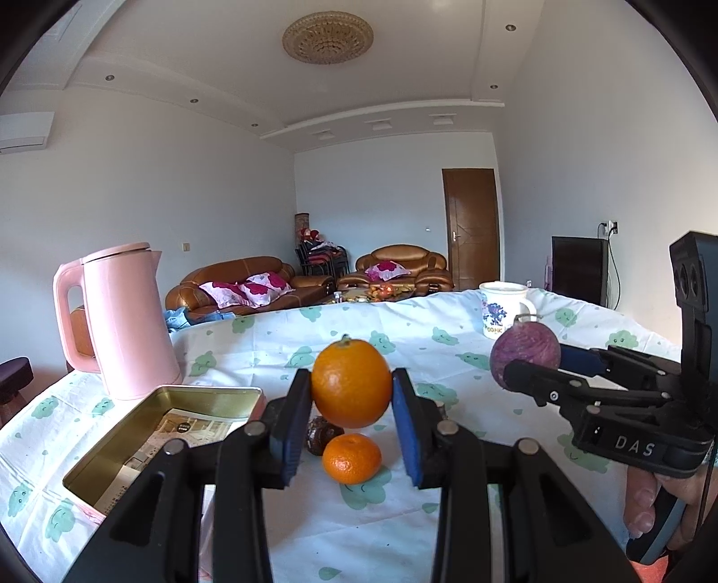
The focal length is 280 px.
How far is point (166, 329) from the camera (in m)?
0.36
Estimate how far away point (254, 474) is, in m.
0.06
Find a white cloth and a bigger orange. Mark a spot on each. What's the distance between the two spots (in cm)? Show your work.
White cloth: pixel (375, 533), depth ≈ 13.9 cm
Bigger orange: pixel (350, 373), depth ≈ 10.4 cm
Gap in the image plane ≈ 13.0 cm
Depth gap = 13.9 - 10.4 = 3.5 cm
Total distance = √(gap in the image plane² + depth gap²) = √(13.0² + 3.5²) = 13.5 cm
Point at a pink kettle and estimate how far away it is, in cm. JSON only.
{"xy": [135, 359], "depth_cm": 29.1}
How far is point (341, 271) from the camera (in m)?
4.40
